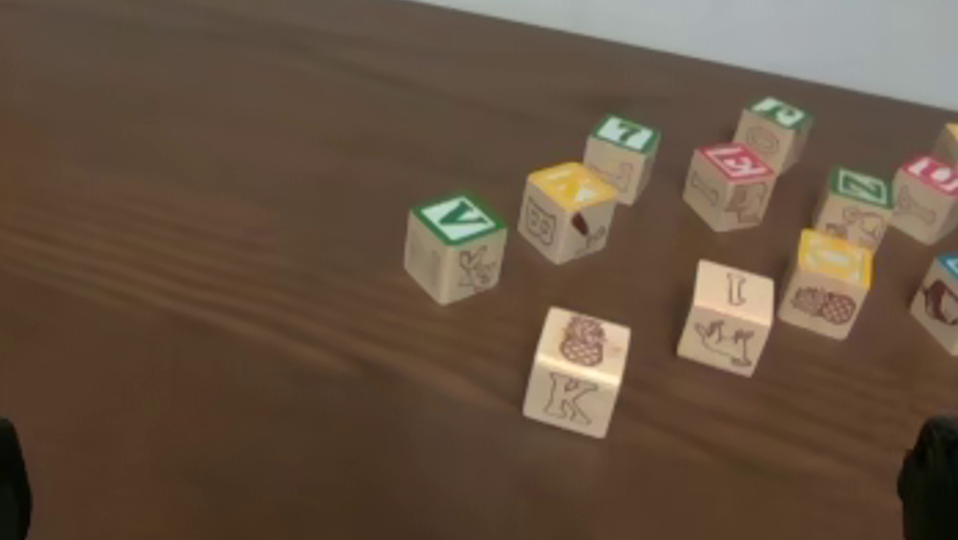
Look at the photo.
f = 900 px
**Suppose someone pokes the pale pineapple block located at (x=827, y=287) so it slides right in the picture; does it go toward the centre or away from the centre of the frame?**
Away from the centre

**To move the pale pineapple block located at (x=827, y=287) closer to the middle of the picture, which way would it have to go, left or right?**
Left

